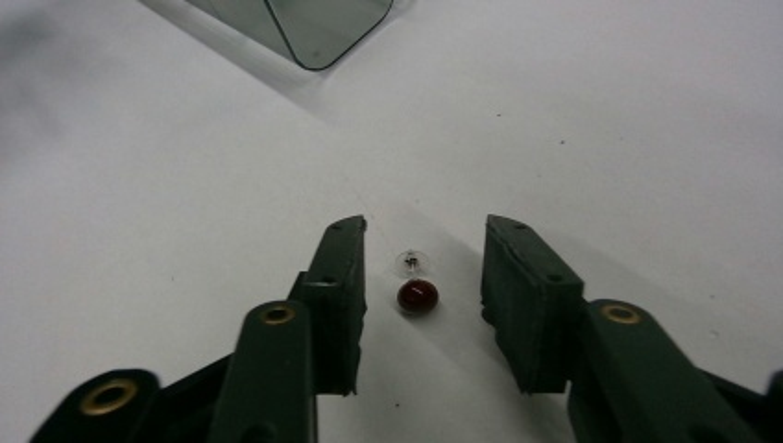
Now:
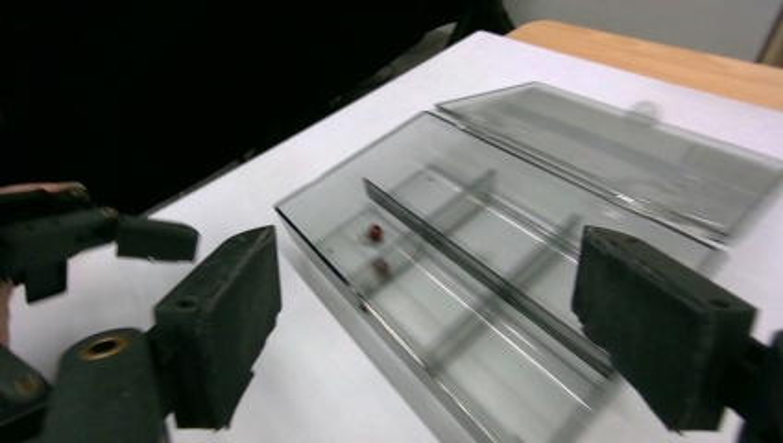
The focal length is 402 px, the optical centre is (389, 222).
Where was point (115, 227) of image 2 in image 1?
moved
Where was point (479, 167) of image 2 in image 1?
out of view
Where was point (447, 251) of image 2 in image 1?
out of view
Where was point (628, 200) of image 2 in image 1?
out of view
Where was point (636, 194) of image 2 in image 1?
out of view
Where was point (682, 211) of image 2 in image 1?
out of view
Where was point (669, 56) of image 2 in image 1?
out of view
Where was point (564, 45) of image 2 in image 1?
out of view
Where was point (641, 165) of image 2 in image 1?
out of view
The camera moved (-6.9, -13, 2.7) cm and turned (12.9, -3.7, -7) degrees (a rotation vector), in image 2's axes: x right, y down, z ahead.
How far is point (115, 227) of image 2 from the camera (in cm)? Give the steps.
Same point in image 1: it moved, so can't triangulate
Depth ≈ 21.9 cm
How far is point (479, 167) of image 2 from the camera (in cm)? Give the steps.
Same point in image 1: out of view, so can't triangulate
Depth ≈ 26.1 cm
